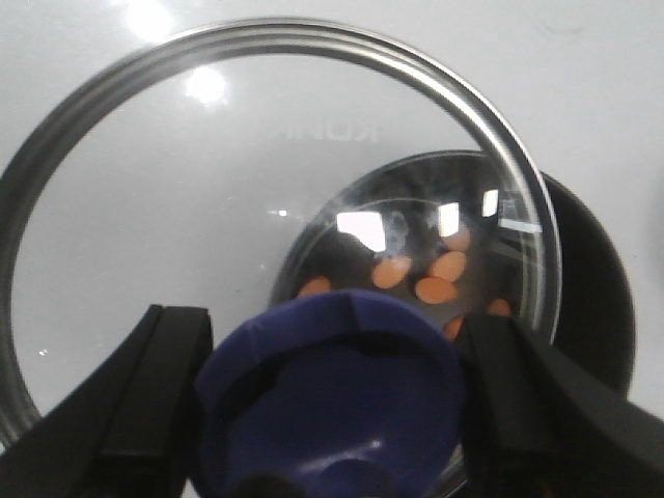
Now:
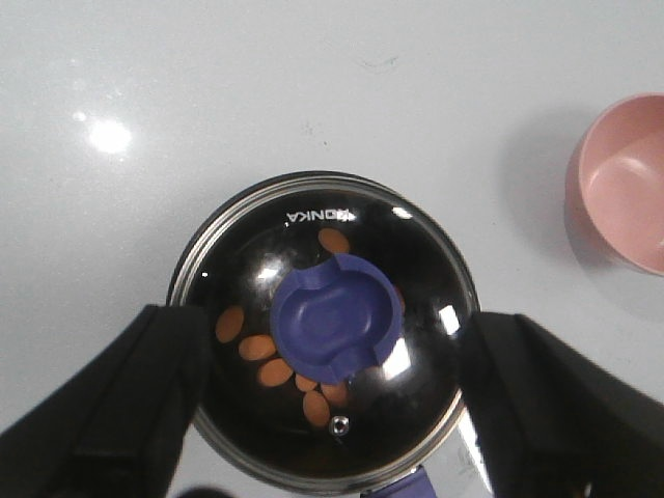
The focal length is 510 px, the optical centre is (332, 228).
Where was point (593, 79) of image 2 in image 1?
out of view
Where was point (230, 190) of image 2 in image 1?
[355, 142]
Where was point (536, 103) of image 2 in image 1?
out of view
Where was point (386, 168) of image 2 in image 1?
[540, 163]
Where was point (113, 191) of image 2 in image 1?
[220, 107]
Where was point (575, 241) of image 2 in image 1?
out of view
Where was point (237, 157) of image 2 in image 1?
[371, 103]
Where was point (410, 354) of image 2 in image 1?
hidden
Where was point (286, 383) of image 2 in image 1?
hidden
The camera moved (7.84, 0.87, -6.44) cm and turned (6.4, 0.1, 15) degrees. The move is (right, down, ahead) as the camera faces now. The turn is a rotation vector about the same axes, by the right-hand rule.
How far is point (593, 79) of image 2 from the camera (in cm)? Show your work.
In image 1: out of view, so can't triangulate
Depth by eye ~ 42.7 cm
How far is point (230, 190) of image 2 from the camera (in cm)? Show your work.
In image 1: (355, 142)
Lens distortion: small
Corrected for the turn = (355, 142) rotated by (-6.4, -0.1, -15) degrees = (338, 196)
Shift in x = 338 - 230 = 108 px
Pixels from centre = 338 - 332 = 6 px
Depth = (focal length * move right - pixels from centre * move ahead) / shift = (510 * 7.84 - 6 * (-6.44)) / 108 = (3998.4 - (-38.64)) / 108 = 4037.04 / 108 = 37.4 cm
